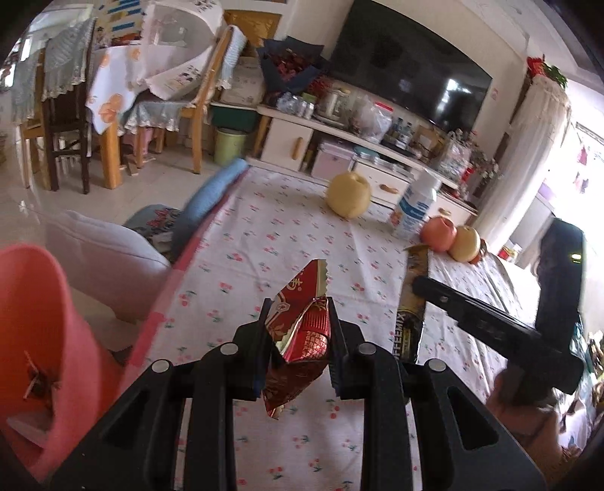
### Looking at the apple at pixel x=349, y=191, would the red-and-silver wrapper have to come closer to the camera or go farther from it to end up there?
Farther

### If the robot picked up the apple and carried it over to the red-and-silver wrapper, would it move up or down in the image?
Down

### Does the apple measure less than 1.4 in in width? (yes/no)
No

